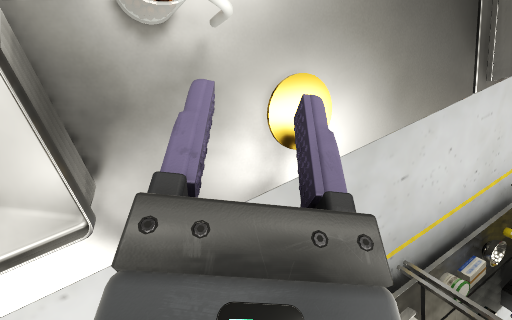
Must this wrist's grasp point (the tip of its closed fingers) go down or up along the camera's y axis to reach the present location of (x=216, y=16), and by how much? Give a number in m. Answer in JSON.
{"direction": "up", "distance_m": 0.122}

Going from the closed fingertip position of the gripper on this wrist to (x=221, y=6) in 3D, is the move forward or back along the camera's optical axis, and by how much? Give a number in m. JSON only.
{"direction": "forward", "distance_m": 0.114}

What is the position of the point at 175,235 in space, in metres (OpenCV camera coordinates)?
(-0.020, 0.019, 0.064)

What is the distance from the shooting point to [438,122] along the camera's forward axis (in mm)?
1994

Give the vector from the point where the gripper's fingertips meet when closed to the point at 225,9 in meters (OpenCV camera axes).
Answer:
(-0.029, -0.113, 0.117)

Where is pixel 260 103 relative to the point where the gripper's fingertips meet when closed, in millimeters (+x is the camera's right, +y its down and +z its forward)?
(6, -54, 253)

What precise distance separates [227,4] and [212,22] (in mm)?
52

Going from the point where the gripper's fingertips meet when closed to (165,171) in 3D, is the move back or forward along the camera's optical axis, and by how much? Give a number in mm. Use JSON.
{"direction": "back", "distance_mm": 42}

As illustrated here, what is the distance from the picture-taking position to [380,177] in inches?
73.05

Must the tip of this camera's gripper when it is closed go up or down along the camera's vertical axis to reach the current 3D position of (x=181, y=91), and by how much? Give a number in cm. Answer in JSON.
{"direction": "up", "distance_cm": 5.8}

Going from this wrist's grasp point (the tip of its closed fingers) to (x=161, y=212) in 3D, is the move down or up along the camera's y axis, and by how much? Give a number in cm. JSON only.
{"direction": "down", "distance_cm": 4.3}

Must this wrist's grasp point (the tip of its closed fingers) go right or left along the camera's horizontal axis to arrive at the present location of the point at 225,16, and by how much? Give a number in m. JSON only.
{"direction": "left", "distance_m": 0.031}

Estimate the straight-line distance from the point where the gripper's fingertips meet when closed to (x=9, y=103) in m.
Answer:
0.176

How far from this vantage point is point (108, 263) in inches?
13.44

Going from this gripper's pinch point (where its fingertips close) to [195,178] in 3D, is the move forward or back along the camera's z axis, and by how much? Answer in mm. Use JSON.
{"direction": "back", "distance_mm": 41}

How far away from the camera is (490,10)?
56.0 cm

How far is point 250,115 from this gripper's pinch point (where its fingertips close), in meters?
0.254

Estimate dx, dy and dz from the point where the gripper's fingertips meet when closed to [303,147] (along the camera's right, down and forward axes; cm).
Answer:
(2.0, 2.4, -1.6)
